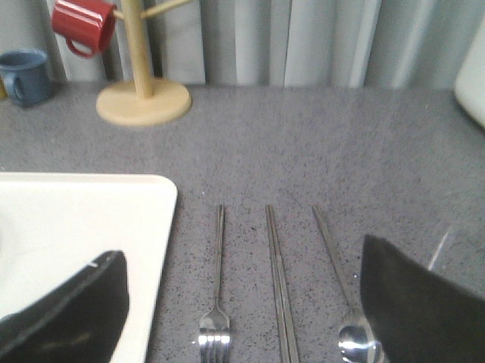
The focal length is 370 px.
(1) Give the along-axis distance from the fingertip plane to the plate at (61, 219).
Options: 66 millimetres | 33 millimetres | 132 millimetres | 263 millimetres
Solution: 263 millimetres
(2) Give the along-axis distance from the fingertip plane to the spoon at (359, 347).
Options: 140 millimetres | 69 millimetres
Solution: 140 millimetres
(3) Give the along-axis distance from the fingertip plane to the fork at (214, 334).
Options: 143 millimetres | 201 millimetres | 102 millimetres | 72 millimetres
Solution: 143 millimetres
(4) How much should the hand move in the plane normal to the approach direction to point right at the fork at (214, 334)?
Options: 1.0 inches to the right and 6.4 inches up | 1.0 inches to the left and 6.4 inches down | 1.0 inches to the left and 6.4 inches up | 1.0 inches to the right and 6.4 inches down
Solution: 1.0 inches to the left and 6.4 inches down
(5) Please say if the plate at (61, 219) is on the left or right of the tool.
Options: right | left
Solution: left
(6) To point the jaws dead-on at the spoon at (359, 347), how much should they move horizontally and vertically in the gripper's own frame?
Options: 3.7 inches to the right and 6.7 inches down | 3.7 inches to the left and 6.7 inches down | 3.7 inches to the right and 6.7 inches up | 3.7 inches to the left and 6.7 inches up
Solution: 3.7 inches to the right and 6.7 inches down
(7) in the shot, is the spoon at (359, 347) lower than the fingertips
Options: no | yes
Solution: yes
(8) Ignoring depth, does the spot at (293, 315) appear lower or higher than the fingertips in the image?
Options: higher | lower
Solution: lower
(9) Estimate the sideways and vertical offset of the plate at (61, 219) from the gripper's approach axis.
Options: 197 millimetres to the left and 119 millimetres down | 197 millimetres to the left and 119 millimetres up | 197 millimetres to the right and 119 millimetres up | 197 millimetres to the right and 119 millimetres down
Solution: 197 millimetres to the left and 119 millimetres down
